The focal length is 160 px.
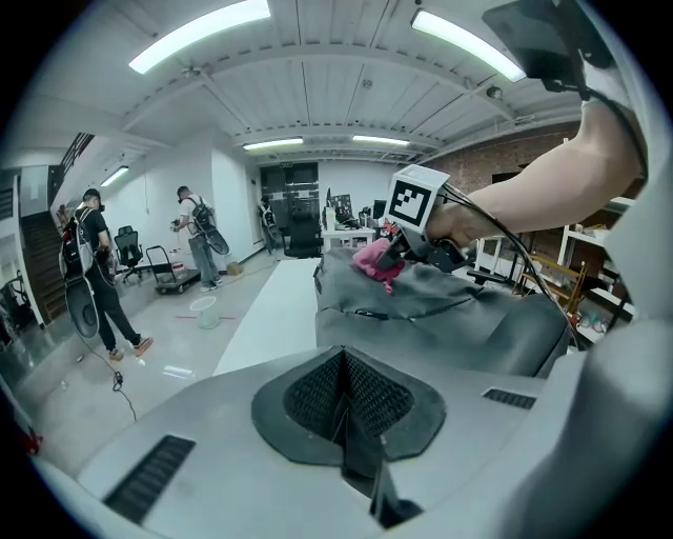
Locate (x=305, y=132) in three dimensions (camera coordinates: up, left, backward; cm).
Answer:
(286.2, 73.7, -267.1)

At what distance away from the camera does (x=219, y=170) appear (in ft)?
7.504

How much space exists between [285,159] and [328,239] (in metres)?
3.829

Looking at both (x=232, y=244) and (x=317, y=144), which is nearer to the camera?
(x=232, y=244)

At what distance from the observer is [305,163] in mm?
4387

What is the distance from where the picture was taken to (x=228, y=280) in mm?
2478

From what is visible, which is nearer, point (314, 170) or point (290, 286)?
point (290, 286)

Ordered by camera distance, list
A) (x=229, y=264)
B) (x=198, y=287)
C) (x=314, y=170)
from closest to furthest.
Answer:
1. (x=198, y=287)
2. (x=229, y=264)
3. (x=314, y=170)

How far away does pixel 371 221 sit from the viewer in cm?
252.4

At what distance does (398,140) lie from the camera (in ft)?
8.882

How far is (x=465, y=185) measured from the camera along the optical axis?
2697mm

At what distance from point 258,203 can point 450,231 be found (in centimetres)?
527.8

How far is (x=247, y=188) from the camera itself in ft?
11.716

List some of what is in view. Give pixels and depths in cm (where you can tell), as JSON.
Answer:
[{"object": "cloth", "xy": [373, 257], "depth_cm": 32.4}, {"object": "backpack", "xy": [452, 317]}]

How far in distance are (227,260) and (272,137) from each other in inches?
106.87

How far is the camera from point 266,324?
0.944 feet

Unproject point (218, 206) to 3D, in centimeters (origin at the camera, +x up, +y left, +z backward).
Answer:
(115.7, 226.6, -240.7)

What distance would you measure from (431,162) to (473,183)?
65.99 inches
